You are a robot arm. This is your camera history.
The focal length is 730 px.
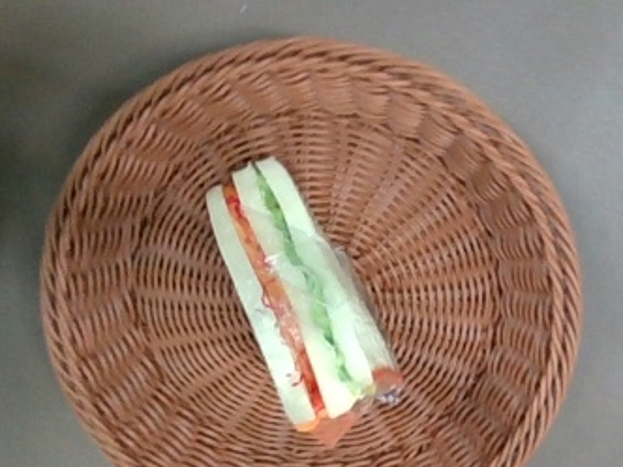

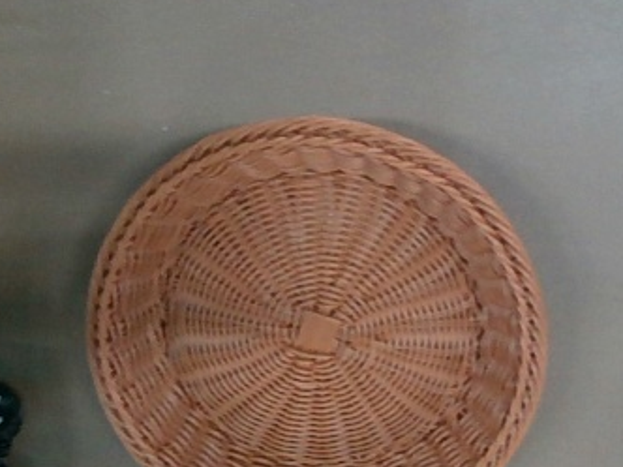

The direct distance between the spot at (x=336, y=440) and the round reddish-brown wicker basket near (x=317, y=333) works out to 3.3 inches.
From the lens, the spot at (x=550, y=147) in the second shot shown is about 18.5 inches away.
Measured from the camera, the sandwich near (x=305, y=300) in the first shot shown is 13.6 inches away.
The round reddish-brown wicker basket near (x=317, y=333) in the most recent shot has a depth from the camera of 19.7 inches.
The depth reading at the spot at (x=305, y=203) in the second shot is 18.9 inches.
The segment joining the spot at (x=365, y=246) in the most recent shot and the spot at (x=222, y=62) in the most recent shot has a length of 5.9 inches.
